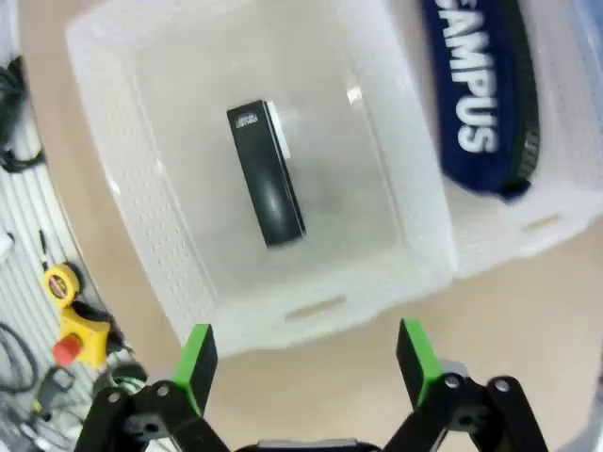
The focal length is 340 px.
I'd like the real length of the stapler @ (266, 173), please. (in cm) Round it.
11
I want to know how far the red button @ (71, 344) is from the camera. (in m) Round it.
0.40
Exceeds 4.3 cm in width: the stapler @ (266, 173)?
no
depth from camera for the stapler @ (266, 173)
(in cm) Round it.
25
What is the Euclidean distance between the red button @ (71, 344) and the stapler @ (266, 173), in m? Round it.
0.40
